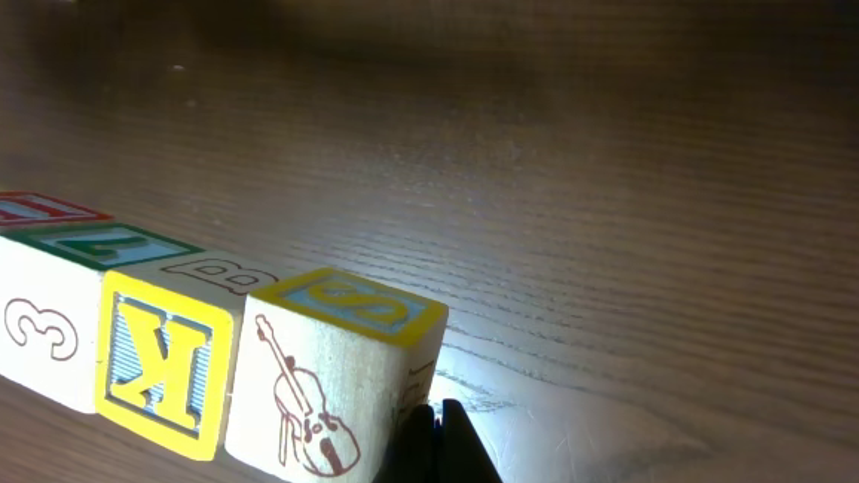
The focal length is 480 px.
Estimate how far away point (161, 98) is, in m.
0.235
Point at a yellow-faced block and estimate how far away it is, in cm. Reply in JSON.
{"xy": [162, 357], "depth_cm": 9.1}
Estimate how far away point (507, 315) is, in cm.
21.5
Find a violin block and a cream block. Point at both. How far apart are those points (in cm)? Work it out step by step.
Violin block: at (326, 390), depth ≈ 8.1 cm
Cream block: at (40, 335), depth ≈ 10.0 cm
Offset across the image ≈ 6.4 cm
Depth offset = 10.0 − 8.1 = 1.9 cm
Straight-line distance = √(offset across the image² + depth offset²) = √(6.4² + 1.9²) = 6.7 cm
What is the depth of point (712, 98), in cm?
18.0
